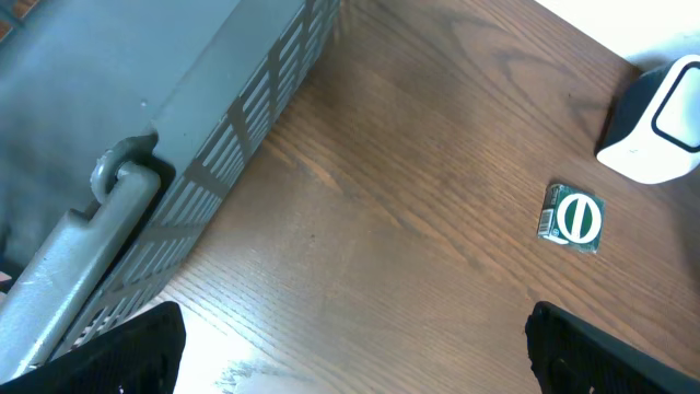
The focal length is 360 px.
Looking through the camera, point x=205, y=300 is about 0.352 meters away.
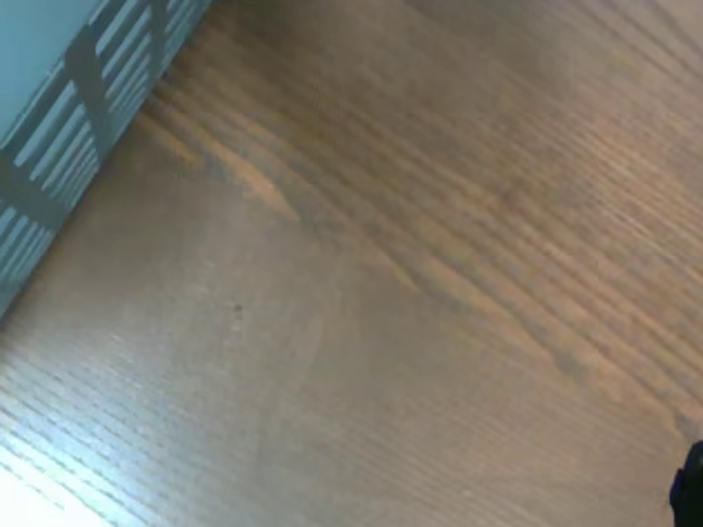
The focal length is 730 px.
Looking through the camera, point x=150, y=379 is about 0.365 meters away.
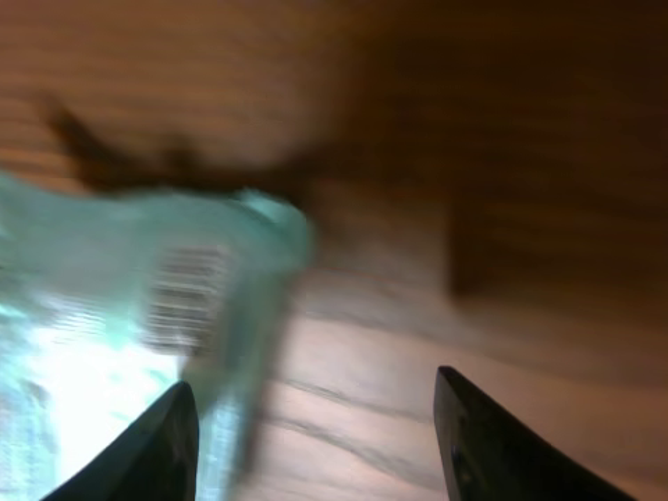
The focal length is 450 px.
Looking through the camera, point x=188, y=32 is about 0.107 meters away.
